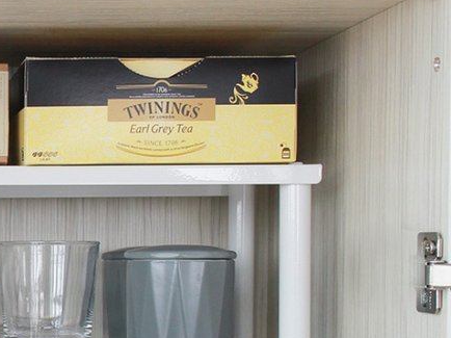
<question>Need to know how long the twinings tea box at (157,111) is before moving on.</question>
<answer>20.3 cm</answer>
